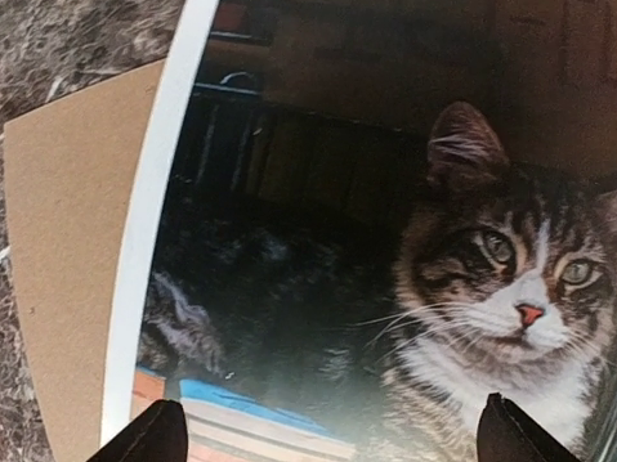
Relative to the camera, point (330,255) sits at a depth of one hundred seventy-four millimetres.
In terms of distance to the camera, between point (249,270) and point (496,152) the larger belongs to point (249,270).
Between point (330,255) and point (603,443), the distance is one hundred forty-five millimetres.
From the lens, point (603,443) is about one hundred forty-five millimetres away.
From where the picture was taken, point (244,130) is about one hundred eighty-two millimetres away.
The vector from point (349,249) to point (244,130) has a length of sixty-six millimetres.
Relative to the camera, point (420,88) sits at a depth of one hundred sixty-five millimetres.
